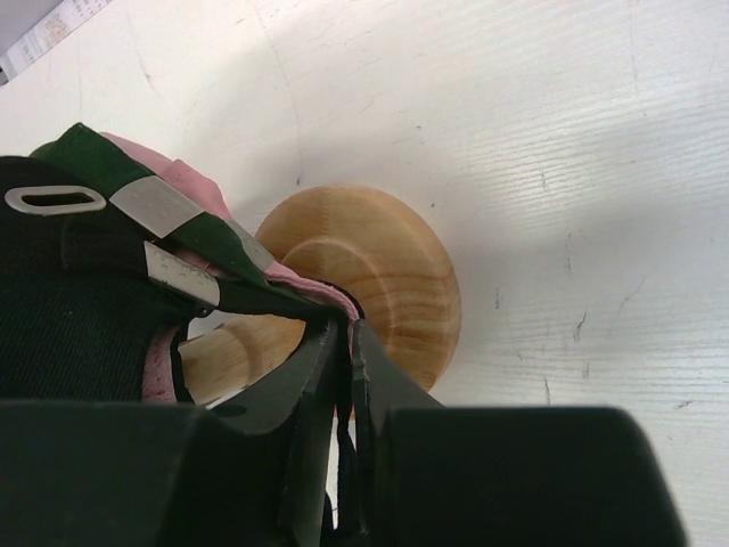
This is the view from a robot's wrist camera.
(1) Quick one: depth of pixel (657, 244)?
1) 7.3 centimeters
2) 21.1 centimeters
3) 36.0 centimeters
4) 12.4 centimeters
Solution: 2) 21.1 centimeters
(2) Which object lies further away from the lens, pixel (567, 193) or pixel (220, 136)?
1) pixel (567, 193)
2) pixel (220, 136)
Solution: 2) pixel (220, 136)
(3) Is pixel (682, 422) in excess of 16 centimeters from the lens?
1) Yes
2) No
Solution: 1) Yes
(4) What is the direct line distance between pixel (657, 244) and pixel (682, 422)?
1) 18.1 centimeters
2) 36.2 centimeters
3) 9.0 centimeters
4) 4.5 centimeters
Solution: 3) 9.0 centimeters
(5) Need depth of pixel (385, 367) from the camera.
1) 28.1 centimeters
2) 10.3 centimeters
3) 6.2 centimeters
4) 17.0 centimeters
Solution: 2) 10.3 centimeters
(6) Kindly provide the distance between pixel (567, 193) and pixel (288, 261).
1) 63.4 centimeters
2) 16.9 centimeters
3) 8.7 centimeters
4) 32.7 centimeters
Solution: 2) 16.9 centimeters
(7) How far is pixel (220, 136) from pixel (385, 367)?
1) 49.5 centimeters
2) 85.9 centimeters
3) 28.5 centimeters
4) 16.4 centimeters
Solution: 3) 28.5 centimeters
